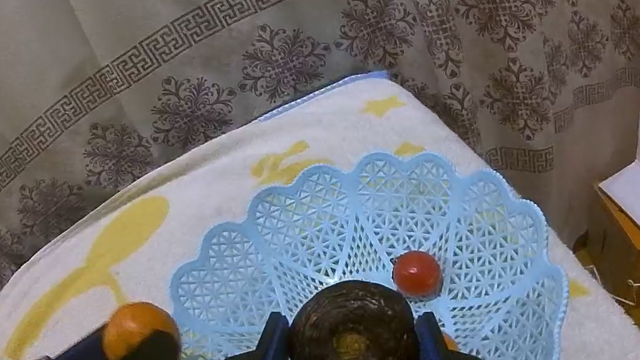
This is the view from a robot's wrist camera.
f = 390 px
Prompt: Which side should I shove the orange fruit near x=133, y=321 from, right or left, so it slides out of the frame across the more distant side edge?
Response: left

Prompt: Someone meant to say 'the left one' of the red tomato near x=417, y=270 and the orange fruit near x=133, y=321, as the camera sees them, but said 'the right one' by mistake. Which did they intend, the red tomato near x=417, y=270 or the orange fruit near x=133, y=321?
Response: the orange fruit

Prompt: With a dark bar growing down from the image's top, would the red tomato near x=417, y=270 stay uncovered longer than the dark brown fruit near x=354, y=347?
Response: no

Prompt: Imagine wiping the image blank with a sideways stroke beginning at the right border. Does the red tomato near x=417, y=270 vanish ahead of the centre point?
Response: yes

